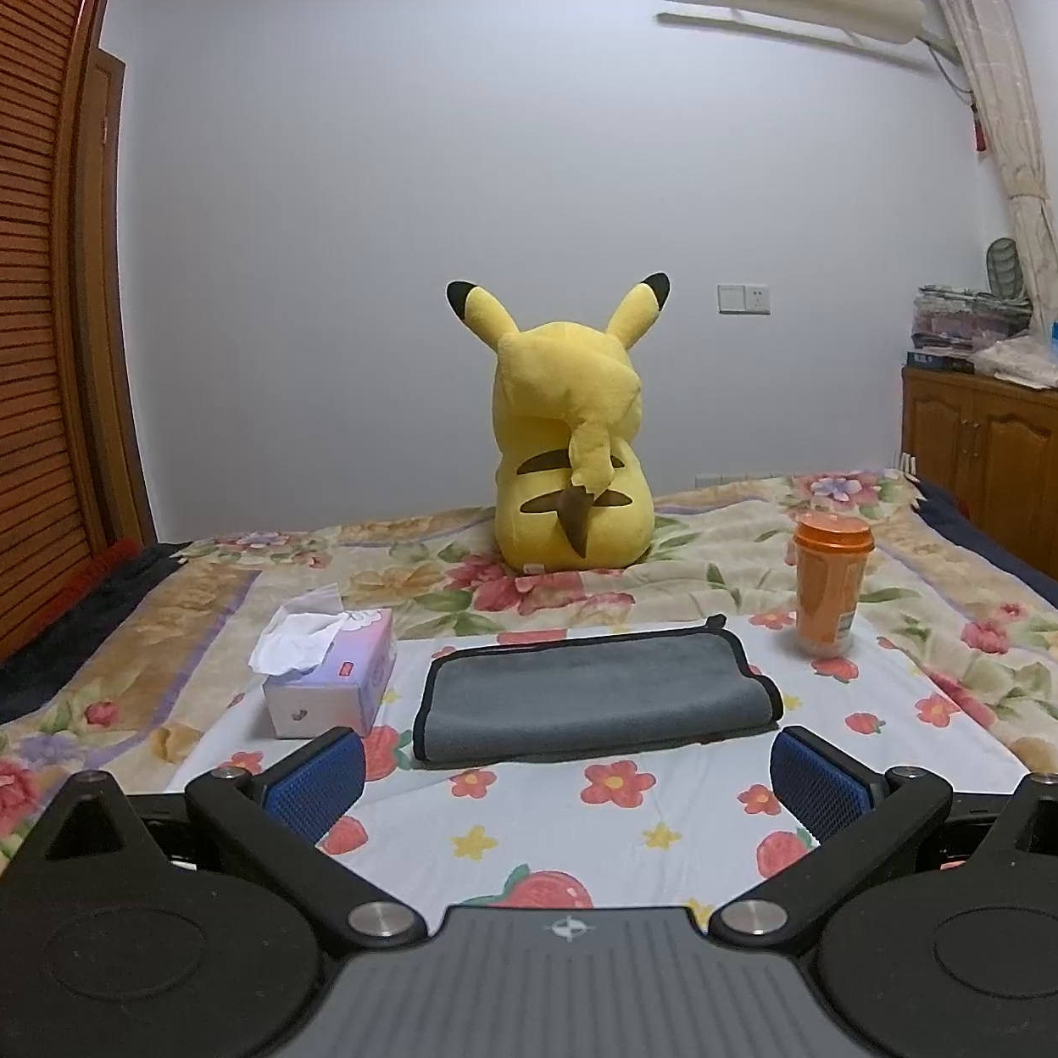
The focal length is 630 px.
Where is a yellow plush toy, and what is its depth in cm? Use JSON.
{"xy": [573, 495], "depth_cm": 84.1}
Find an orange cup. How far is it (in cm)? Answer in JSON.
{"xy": [827, 548], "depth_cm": 56.8}
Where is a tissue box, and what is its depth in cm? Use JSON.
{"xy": [337, 694], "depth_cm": 50.0}
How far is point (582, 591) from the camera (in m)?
0.841
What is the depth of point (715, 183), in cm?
161.2
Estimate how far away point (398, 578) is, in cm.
93.8
